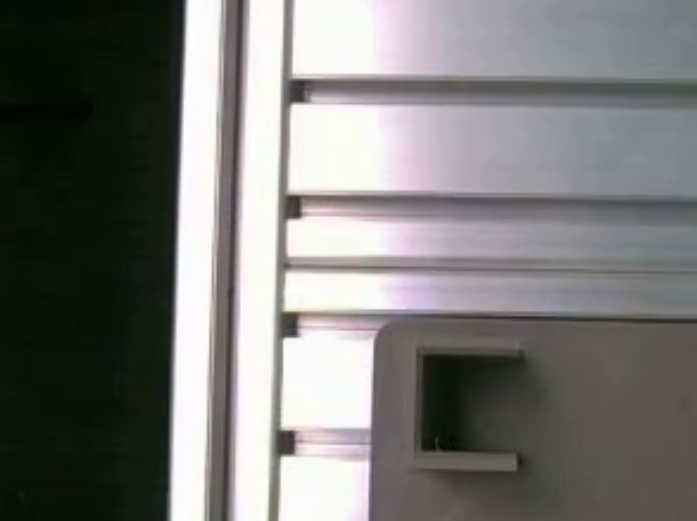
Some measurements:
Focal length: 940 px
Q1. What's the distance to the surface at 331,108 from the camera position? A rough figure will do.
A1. 34 cm

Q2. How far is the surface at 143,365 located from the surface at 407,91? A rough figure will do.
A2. 95 cm

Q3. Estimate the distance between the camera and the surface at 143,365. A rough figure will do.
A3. 122 cm

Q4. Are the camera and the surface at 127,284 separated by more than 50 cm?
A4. yes

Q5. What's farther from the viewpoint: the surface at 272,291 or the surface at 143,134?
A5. the surface at 143,134

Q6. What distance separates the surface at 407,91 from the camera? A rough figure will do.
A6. 33 cm

